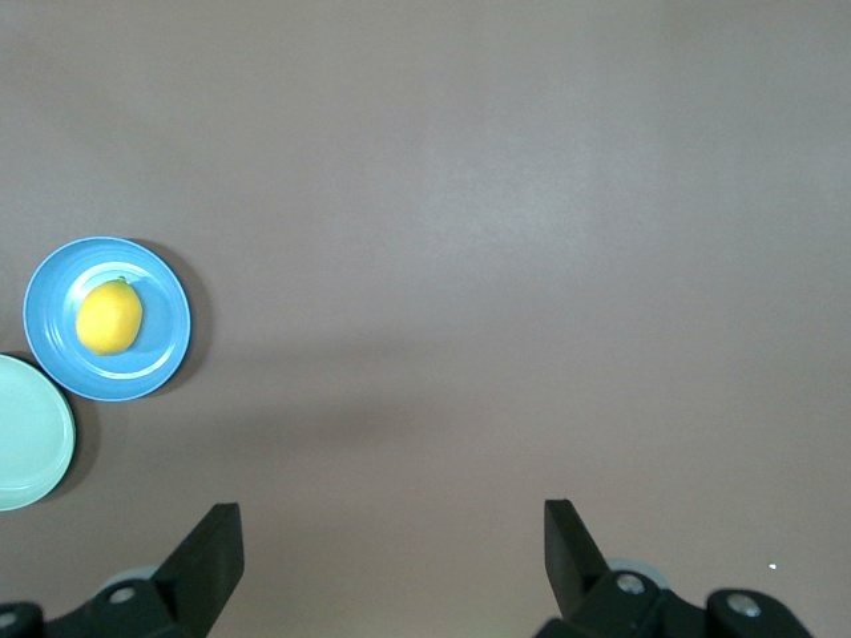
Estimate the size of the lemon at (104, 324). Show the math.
Actual span ~ 7.9 cm
Opposite edges: (84, 344), (135, 294)
Apparent span = sqrt((135 - 84)**2 + (344 - 294)**2) = 71 px
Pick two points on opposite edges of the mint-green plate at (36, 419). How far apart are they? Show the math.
Actual span ~ 16.7 cm
Opposite edges: (37, 370), (37, 500)
Apparent span = 500 - 370 = 130 px
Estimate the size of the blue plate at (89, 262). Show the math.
Actual span ~ 19.9 cm
Opposite edges: (24, 319), (189, 319)
Apparent span = 189 - 24 = 165 px
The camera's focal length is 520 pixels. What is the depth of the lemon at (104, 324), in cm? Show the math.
Depth = focal length * actual span / apparent span = 520 * 7.9 / 71 = 57.9 cm
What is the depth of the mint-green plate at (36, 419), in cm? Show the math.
Depth = focal length * actual span / apparent span = 520 * 16.7 / 130 = 66.8 cm
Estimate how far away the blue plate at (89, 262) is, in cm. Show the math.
Depth = focal length * actual span / apparent span = 520 * 19.9 / 165 = 62.7 cm
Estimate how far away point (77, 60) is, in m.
0.604
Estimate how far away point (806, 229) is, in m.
0.619
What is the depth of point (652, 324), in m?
0.633
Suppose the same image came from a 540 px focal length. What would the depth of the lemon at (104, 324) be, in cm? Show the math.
Depth = focal length * actual span / apparent span = 540 * 7.9 / 71 = 60.1 cm
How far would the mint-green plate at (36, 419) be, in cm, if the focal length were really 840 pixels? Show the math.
Depth = focal length * actual span / apparent span = 840 * 16.7 / 130 = 107.9 cm
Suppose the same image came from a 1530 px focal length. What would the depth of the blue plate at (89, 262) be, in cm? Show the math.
Depth = focal length * actual span / apparent span = 1530 * 19.9 / 165 = 184.5 cm
